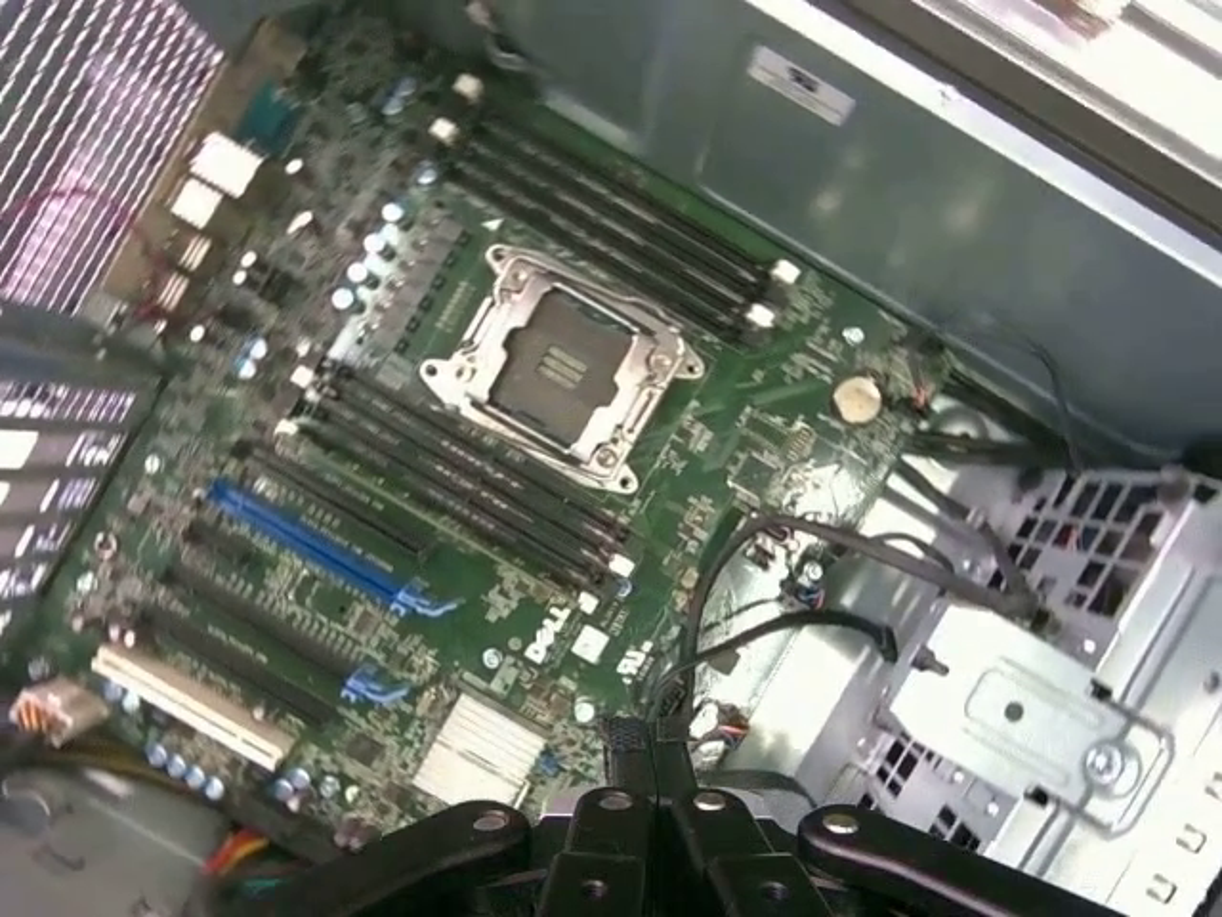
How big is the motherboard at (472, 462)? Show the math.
Physical size ≈ 31.4 cm
Edges: (251, 822), (652, 172)
Size in pixels = √((652 − 251)² + (822 − 172)²) = 764 px
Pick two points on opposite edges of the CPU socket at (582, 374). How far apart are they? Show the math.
Physical size ≈ 8.3 cm
Edges: (477, 314), (649, 413)
Size in pixels = √((649 − 477)² + (413 − 314)²) = 198 px
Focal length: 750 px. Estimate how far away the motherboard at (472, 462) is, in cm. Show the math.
Distance = focal length × physical size / size in pixels = 750 × 31.4 / 764 = 30.8 cm
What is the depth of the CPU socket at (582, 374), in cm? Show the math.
Distance = focal length × physical size / size in pixels = 750 × 8.3 / 198 = 31.4 cm
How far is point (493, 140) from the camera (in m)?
0.312
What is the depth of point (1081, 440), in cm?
31.9
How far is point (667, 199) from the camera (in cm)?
31.7
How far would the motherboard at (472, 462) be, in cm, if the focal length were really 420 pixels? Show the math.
Distance = focal length × physical size / size in pixels = 420 × 31.4 / 764 = 17.3 cm
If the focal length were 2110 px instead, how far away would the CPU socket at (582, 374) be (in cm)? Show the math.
Distance = focal length × physical size / size in pixels = 2110 × 8.3 / 198 = 88.4 cm
